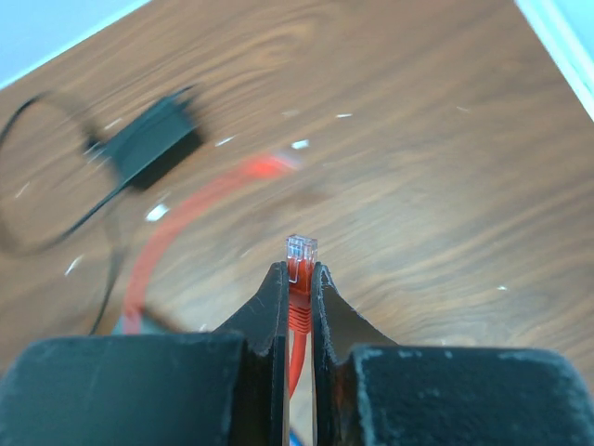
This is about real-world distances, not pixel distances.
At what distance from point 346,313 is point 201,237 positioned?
0.344 m

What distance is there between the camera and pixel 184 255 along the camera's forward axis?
41.4cm

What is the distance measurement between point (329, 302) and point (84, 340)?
7.3 cm

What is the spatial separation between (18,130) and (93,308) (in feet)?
0.857

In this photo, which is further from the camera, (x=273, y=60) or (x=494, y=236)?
(x=273, y=60)

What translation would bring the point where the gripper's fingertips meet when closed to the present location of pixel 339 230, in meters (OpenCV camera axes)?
(0.038, -0.016, 0.237)

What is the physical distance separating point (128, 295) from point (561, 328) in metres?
0.454

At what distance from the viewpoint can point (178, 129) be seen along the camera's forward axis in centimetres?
39.3

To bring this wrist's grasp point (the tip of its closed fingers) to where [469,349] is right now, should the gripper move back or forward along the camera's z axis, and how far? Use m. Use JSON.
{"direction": "back", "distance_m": 0.115}

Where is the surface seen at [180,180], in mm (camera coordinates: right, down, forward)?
(-144, -56, 425)

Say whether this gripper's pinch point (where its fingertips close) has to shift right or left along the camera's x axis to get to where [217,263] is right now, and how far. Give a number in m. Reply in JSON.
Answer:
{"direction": "left", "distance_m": 0.095}

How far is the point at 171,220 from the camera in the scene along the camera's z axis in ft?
1.383

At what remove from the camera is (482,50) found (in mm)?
380

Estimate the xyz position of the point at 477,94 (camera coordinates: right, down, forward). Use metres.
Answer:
(0.180, -0.140, 0.376)

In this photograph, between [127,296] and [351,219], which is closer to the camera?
[351,219]

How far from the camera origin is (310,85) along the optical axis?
40.9cm

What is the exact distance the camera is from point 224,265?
0.404 m

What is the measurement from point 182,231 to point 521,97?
1.278 ft

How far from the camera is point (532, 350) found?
3.4cm

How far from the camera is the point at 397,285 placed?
0.371 metres

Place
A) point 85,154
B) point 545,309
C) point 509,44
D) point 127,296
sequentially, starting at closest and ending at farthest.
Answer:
1. point 545,309
2. point 509,44
3. point 127,296
4. point 85,154

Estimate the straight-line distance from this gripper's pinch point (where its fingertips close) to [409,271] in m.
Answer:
0.247

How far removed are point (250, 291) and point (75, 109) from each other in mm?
328

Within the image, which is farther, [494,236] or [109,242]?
[109,242]

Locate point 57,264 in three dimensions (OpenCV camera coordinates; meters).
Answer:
(-0.303, 0.043, 0.443)

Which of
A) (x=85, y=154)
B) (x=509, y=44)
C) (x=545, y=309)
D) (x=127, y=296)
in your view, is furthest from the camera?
(x=85, y=154)

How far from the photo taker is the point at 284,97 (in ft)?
1.354
